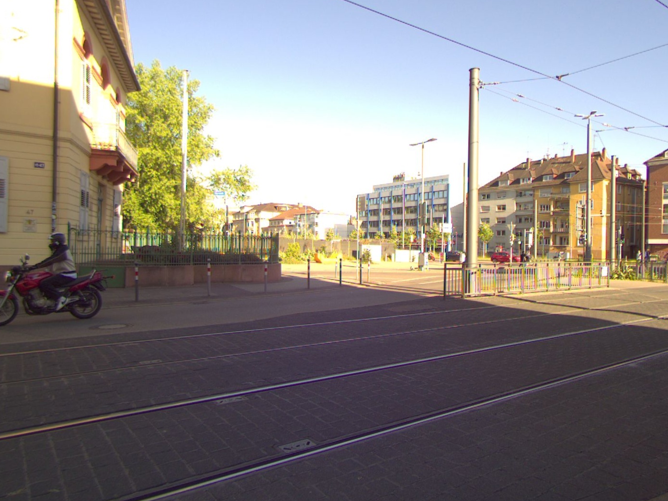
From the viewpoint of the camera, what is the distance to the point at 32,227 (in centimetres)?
1351

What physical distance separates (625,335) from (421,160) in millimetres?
27022

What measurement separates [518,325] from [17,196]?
530 inches

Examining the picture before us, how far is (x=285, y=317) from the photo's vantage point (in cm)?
885

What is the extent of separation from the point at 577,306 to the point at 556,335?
428 centimetres

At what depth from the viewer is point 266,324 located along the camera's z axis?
26.5ft

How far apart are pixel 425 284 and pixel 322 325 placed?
988 centimetres

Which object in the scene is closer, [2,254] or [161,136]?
[2,254]

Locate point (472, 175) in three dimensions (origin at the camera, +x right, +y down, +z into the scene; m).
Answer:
(4.07, -2.12, 13.81)

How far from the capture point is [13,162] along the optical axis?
13.2 meters

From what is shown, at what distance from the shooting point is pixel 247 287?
15.1 meters

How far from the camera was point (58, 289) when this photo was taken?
9122 mm

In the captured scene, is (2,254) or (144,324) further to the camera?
(2,254)

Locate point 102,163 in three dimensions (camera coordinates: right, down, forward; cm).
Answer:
(-858, -311, 1745)

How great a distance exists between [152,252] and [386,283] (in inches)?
323

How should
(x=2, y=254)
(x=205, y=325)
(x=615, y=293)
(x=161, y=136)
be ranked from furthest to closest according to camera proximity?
(x=161, y=136) → (x=615, y=293) → (x=2, y=254) → (x=205, y=325)

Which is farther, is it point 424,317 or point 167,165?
point 167,165

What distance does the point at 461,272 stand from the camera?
13038 millimetres

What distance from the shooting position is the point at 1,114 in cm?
1305

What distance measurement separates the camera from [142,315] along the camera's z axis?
372 inches

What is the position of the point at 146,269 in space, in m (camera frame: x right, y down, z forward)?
(-6.03, 0.60, 15.19)

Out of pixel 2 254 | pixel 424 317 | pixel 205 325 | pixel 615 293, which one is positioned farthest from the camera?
pixel 615 293

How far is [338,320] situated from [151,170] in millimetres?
47077
